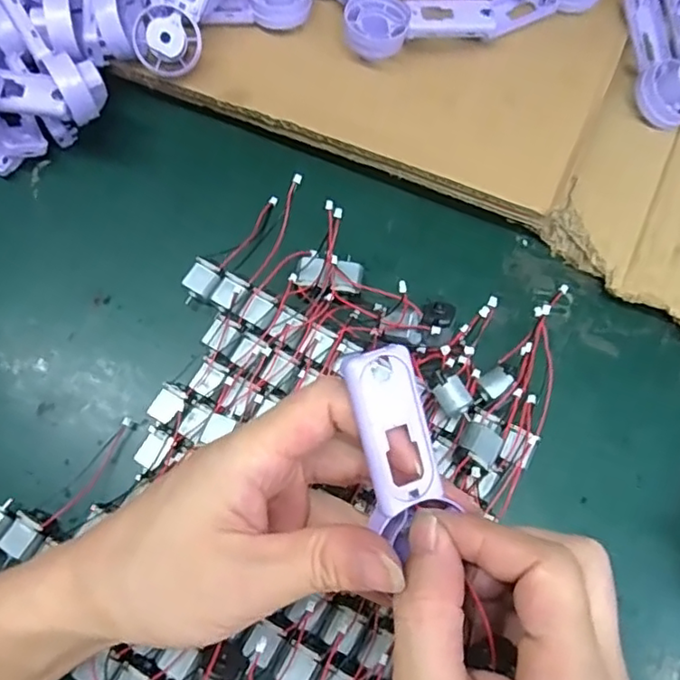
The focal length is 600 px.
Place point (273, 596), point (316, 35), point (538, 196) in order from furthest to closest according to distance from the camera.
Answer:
point (316, 35), point (538, 196), point (273, 596)

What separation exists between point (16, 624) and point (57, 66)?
29.0 centimetres

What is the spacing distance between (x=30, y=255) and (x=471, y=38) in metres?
0.308

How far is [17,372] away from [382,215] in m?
0.234

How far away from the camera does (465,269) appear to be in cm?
36.2

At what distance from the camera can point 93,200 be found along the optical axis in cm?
38.5

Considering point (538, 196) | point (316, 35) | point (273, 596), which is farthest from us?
point (316, 35)

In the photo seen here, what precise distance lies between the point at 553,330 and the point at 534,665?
0.691ft

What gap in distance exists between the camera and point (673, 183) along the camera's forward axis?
36.8cm

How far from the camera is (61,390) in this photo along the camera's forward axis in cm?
34.2

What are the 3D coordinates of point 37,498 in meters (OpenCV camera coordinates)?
(-0.161, 0.084, 0.318)

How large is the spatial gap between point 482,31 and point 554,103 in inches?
2.50

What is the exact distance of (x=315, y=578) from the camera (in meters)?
0.200

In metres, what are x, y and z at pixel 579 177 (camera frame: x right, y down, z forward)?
(0.147, -0.100, 0.367)

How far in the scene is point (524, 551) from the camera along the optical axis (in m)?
0.190

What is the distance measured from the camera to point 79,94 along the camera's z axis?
34.4 cm

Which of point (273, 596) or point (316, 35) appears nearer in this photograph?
point (273, 596)

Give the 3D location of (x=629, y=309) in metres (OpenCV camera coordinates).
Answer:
(0.170, -0.018, 0.349)

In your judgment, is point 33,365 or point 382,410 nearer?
point 382,410

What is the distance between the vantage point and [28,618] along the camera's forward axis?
0.209m

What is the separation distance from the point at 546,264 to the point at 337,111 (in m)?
0.156

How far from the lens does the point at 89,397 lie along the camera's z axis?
1.110 ft
